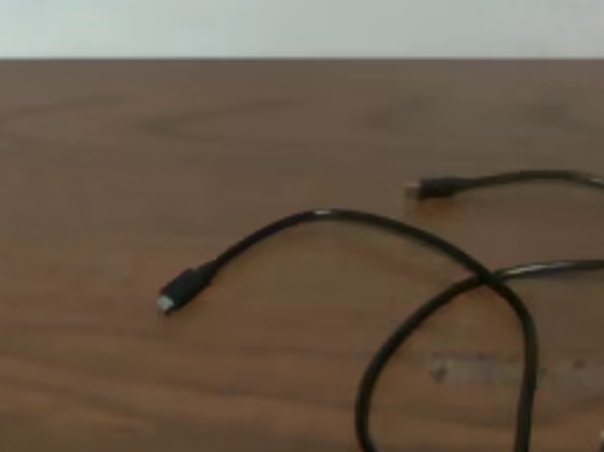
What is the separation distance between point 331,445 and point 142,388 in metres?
0.076

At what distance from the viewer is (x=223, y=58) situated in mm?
609

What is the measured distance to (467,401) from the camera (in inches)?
13.58

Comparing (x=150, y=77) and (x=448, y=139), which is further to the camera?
(x=150, y=77)

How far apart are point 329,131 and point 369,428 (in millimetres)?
233

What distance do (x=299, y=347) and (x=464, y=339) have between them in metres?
0.066

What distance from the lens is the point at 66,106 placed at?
54.8cm

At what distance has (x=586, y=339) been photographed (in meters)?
0.378

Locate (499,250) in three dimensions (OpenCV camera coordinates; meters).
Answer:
(0.087, 0.011, 0.429)

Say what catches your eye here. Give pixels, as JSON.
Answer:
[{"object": "black cables", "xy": [529, 342]}]

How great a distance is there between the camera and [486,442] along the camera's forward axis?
1.078 ft

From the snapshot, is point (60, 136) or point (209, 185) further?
point (60, 136)

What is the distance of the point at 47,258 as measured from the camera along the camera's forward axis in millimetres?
412

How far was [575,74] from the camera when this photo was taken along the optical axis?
590 millimetres

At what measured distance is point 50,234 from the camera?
42.9 centimetres

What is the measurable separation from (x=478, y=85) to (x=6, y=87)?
0.305 metres

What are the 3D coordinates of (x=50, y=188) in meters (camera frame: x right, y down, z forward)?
(-0.138, -0.021, 0.467)

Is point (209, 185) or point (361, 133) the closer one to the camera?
point (209, 185)
